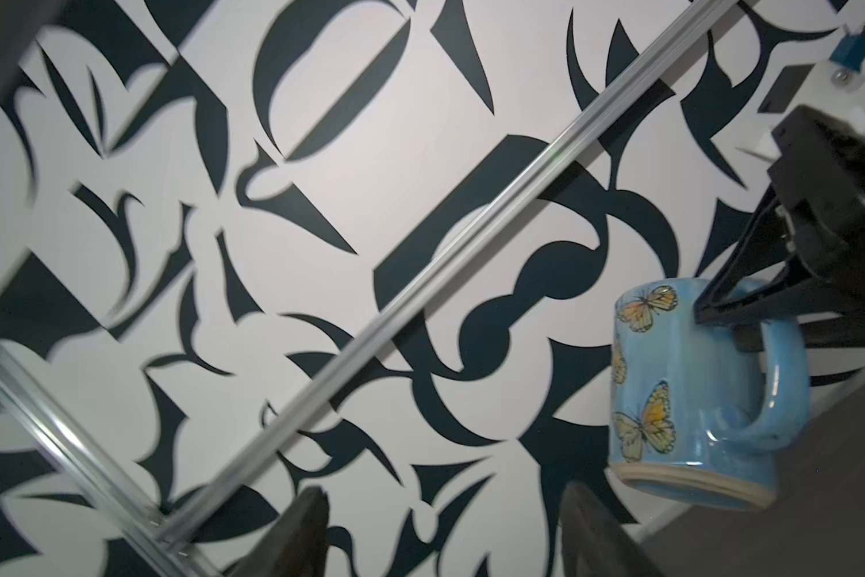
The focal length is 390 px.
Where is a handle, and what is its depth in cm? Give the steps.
Position in the image: (770, 433)
Opposite edges: (753, 449), (801, 332)
Size in the image = √((801 − 753)² + (449 − 332)²) = 126 px
Physical size ≈ 5.6 cm
Depth = focal length × physical size ÷ size in the image = 390 × 5.6 ÷ 126 = 17.3 cm
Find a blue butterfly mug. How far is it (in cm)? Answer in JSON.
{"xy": [705, 419], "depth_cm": 20.0}
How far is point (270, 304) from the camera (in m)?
0.504
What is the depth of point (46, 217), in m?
0.505
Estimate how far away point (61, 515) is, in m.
0.519
